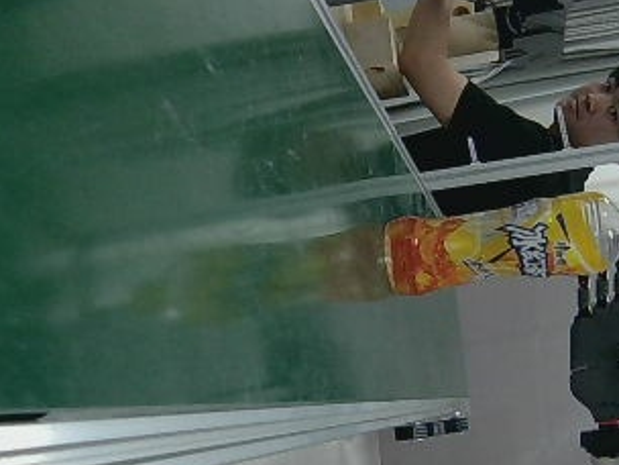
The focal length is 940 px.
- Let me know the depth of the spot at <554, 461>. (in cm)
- ~161.3 centimeters
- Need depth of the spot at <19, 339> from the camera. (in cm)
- ~19.8 centimeters
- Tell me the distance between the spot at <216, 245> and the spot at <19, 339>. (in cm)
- ~14.3 centimeters
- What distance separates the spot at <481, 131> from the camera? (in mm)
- ~1869 millimeters
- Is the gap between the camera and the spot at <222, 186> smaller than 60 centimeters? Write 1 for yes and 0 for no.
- 1
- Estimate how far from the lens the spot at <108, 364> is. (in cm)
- ~23.8 centimeters
